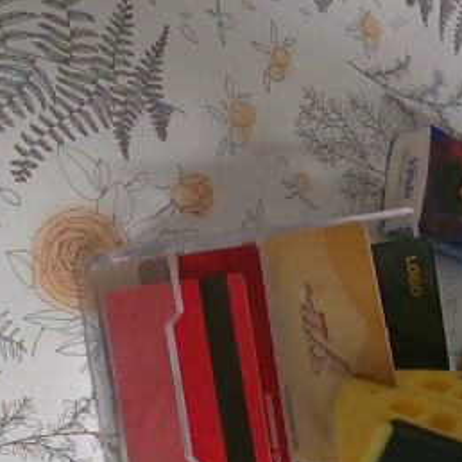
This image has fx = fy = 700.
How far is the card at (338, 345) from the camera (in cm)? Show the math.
True size: about 3.9 cm
Opposite edges: (280, 355), (387, 337)
Size in the image = sqrt((387 - 280)^2 + (355 - 337)^2) = 109 px
Distance = focal length * true size / size in the image = 700 * 3.9 / 109 = 25.0 cm
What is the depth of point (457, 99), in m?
0.379
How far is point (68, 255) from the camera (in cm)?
26.8
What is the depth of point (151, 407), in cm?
25.0
